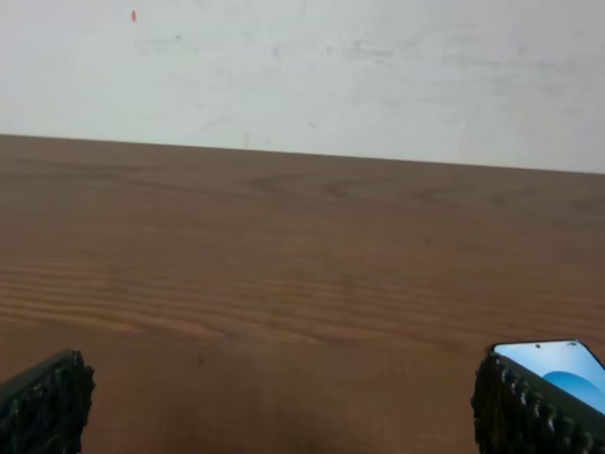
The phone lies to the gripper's right.
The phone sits 0.305m from the camera.
